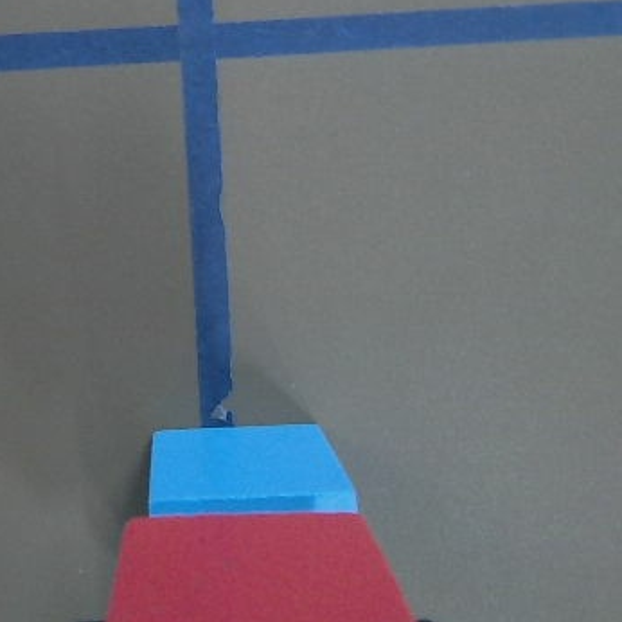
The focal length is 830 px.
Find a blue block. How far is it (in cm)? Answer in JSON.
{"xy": [248, 468], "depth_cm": 20.9}
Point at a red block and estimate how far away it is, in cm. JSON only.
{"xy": [265, 576], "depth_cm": 14.5}
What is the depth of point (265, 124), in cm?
23.5
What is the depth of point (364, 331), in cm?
24.0
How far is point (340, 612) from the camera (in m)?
0.135
